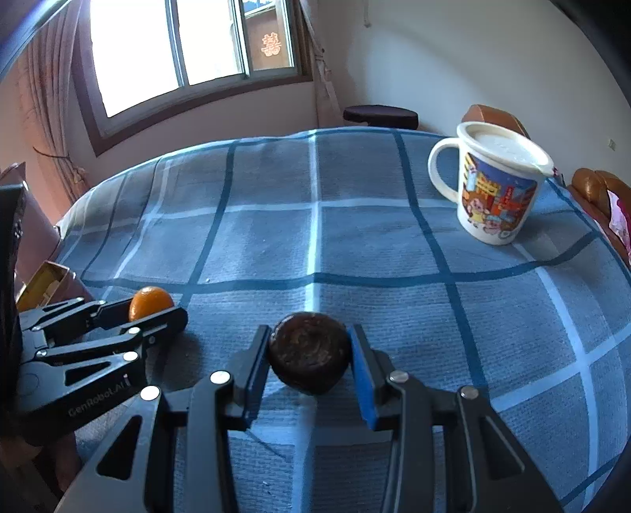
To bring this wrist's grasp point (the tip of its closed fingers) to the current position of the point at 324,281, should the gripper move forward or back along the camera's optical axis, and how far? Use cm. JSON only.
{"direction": "forward", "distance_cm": 3.6}

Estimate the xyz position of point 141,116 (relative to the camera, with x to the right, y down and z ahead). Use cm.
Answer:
(-85.9, -79.4, 82.9)

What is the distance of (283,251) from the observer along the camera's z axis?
198 mm

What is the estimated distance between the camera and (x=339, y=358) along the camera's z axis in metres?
0.100

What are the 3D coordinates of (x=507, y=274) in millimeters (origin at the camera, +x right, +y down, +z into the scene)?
(172, 3, 155)

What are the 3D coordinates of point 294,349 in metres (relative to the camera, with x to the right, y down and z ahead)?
(-0.006, 0.034, 0.101)

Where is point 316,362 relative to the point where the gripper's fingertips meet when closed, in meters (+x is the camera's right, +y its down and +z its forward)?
(0.003, 0.003, -0.031)

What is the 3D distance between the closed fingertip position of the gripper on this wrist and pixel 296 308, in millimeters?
29

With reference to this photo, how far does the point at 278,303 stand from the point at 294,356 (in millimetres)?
64

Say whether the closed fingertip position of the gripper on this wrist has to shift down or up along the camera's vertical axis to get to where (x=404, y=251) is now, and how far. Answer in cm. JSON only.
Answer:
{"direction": "up", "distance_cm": 5.2}

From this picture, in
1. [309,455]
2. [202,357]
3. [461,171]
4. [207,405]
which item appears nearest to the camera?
[207,405]

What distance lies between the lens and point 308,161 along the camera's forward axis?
0.253 m

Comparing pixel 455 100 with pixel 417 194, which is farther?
pixel 455 100

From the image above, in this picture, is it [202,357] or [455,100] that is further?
[455,100]

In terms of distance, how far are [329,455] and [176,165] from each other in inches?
14.08

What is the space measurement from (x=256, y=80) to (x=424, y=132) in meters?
1.671

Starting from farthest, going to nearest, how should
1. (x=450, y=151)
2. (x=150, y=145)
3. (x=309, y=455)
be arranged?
(x=150, y=145) → (x=450, y=151) → (x=309, y=455)

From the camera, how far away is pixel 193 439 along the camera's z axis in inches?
1.88

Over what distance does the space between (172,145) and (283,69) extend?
1.218 m

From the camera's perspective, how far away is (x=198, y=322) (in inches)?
6.23

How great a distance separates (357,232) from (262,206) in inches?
4.18

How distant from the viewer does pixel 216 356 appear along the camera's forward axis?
0.139 meters

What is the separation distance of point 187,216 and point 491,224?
1.037 ft

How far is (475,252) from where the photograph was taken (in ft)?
0.587

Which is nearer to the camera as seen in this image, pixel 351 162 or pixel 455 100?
pixel 351 162

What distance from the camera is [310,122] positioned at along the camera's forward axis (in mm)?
1947

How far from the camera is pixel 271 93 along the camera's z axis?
143.7cm
